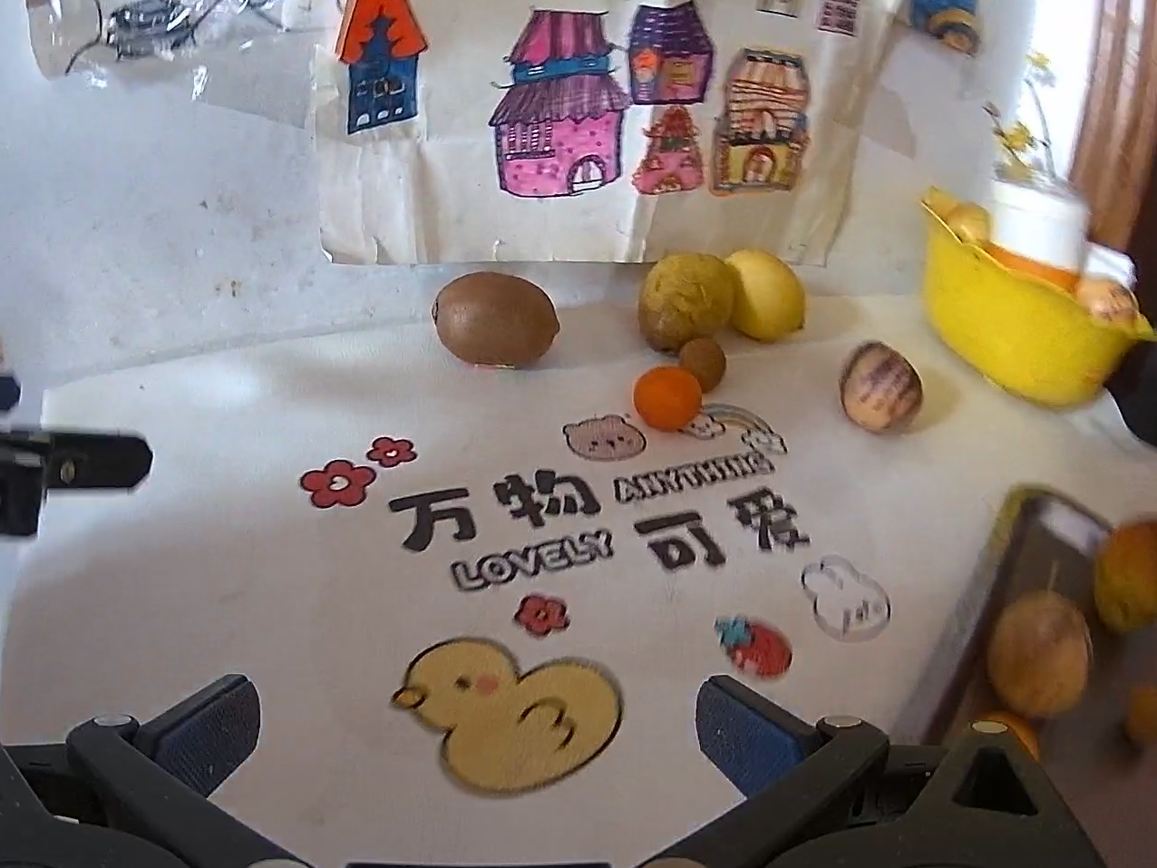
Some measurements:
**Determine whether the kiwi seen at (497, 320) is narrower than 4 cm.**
no

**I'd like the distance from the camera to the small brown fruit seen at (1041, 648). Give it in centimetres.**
Its depth is about 18.0 cm.

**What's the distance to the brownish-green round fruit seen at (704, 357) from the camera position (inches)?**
I'd estimate 13.2 in.

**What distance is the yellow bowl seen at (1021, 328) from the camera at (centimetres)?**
The depth is 32.4 cm.

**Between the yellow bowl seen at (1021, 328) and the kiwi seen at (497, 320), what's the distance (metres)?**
Estimated: 0.347 m.

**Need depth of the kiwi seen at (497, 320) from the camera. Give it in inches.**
About 12.7 in.

